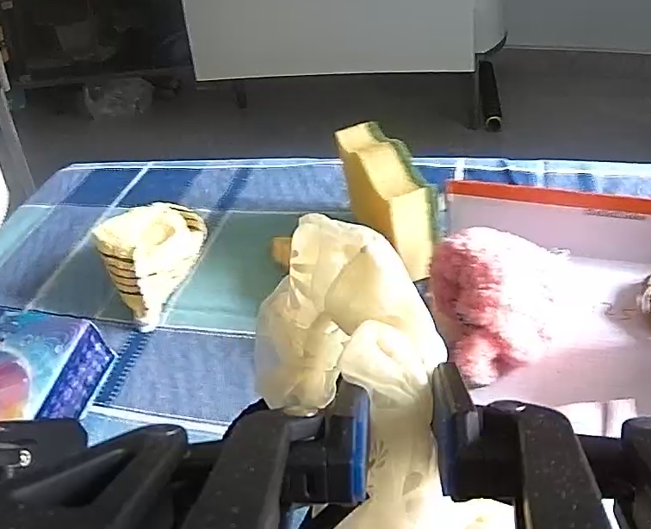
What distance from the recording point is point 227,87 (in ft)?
5.75

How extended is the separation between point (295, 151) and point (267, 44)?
25.6cm

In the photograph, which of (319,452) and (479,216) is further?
(479,216)

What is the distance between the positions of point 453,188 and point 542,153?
0.99 m

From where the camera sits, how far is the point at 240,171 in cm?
55.9

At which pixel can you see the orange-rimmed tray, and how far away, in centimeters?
(615, 344), 33.1 centimeters

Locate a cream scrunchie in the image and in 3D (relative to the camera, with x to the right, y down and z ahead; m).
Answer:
(345, 304), at (0.005, 0.009, 0.147)

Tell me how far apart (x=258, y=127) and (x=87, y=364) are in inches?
53.72

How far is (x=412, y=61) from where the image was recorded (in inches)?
48.91

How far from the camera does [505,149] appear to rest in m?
1.33

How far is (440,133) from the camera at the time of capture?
1416mm

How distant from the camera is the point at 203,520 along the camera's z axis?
6.7 centimetres

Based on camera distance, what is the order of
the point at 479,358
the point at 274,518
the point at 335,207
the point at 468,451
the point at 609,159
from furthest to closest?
the point at 609,159 > the point at 335,207 > the point at 479,358 > the point at 468,451 > the point at 274,518

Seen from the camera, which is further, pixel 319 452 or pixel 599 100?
pixel 599 100

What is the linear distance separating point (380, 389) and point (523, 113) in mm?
1449

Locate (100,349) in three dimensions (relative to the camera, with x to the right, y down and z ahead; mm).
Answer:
(-84, 32, 229)

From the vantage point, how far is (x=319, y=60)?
50.30 inches

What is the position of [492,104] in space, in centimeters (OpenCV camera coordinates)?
(39.6, -38.0, 146.3)

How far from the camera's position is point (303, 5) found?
3.946 feet
